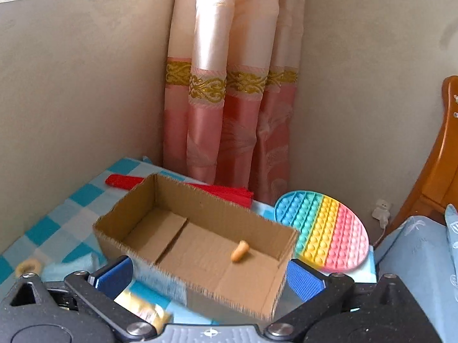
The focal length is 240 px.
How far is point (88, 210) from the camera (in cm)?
37.8
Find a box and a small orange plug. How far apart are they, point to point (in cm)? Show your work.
Box: pixel (142, 205), depth ≈ 35.1 cm
Small orange plug: pixel (239, 251), depth ≈ 32.7 cm
Offset across the image ≈ 15.7 cm
Depth offset = 35.1 - 32.7 = 2.4 cm
Distance = sqrt(offset across the image^2 + depth offset^2) = sqrt(15.7^2 + 2.4^2) = 15.9 cm
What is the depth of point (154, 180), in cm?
35.8
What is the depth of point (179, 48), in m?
0.461
